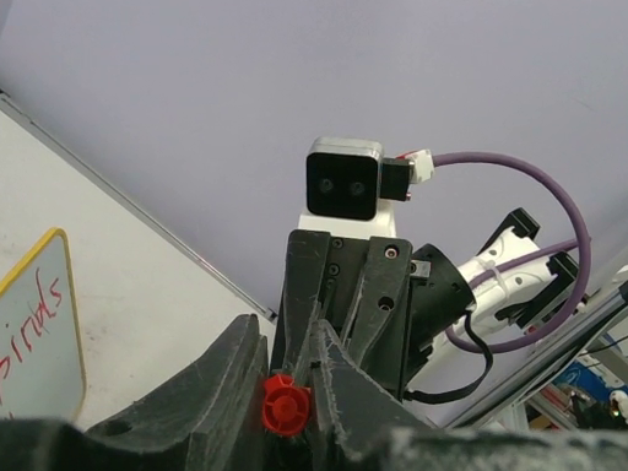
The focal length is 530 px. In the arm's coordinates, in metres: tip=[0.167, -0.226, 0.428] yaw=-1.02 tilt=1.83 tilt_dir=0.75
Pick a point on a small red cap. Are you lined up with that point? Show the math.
Small red cap: pixel (286, 399)
Where the gripper would land, going straight down: below the picture
Offset right in the picture ~ 0.001 m
Offset up in the picture ~ -0.027 m (measured parallel to the ground, though from here the point appears above the landing spot)
Picture right, in the arm's axes = (cos(yaw), sin(yaw)) = (cos(-1.02), sin(-1.02)) = (0.523, -0.852)
Picture up, in the arm's axes = (-sin(yaw), cos(yaw)) = (0.852, 0.523)
Move = offset right * picture right + offset up * picture up = 0.001 * (0.523, -0.852) + (-0.027) * (0.852, 0.523) = (-0.022, -0.015) m
Target = tip + move = (0.167, -0.226) + (-0.022, -0.015) = (0.145, -0.241) m
Length of the move = sqrt((-0.022)**2 + (-0.015)**2) = 0.027 m
Lined up (within 0.02 m)? 0.027 >= 0.02, so no
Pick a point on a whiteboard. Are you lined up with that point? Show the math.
Whiteboard: pixel (5, 372)
Where the gripper would land, going straight down: below the picture
Offset right in the picture ~ -0.072 m
Offset up in the picture ~ 0.160 m
Picture right, in the arm's axes = (cos(yaw), sin(yaw)) = (cos(-1.02), sin(-1.02)) = (0.523, -0.852)
Picture up, in the arm's axes = (-sin(yaw), cos(yaw)) = (0.852, 0.523)
Move = offset right * picture right + offset up * picture up = -0.072 * (0.523, -0.852) + 0.160 * (0.852, 0.523) = (0.099, 0.145) m
Target = tip + move = (0.167, -0.226) + (0.099, 0.145) = (0.266, -0.081) m
Length of the move = sqrt(0.099**2 + 0.145**2) = 0.176 m
Lined up (within 0.02 m)? 0.176 >= 0.02, so no
